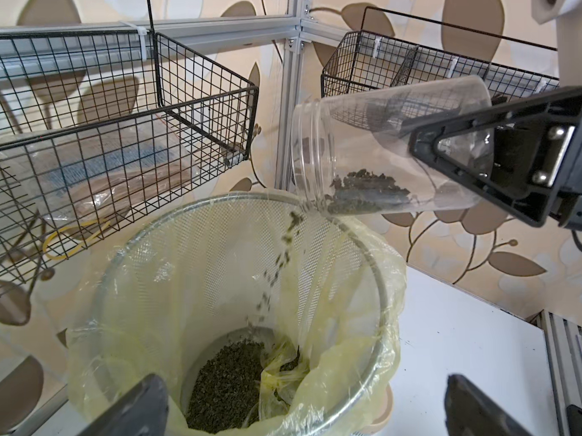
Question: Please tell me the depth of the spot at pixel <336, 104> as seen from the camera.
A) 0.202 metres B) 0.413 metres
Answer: A)

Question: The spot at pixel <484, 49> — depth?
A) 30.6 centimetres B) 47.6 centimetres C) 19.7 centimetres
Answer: B)

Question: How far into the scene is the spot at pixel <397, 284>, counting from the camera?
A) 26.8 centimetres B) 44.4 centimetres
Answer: A)

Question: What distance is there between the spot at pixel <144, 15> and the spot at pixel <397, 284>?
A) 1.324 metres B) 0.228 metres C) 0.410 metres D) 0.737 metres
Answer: C)

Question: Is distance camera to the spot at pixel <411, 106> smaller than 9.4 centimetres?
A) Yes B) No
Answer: B)

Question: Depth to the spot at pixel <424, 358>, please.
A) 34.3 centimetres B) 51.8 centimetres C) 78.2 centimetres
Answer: B)

